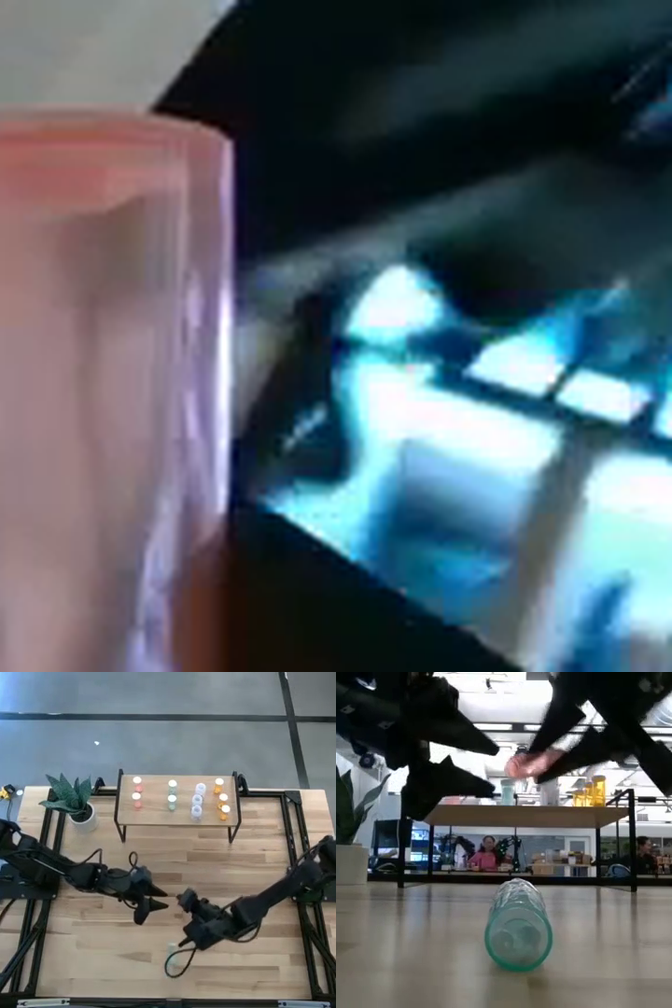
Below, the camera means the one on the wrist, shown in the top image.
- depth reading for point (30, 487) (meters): 0.109
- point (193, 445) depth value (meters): 0.114
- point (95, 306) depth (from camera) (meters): 0.109
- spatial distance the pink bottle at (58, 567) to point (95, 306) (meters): 0.019
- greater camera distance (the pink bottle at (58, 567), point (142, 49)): point (142, 49)
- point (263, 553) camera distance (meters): 0.098
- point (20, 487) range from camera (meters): 0.109
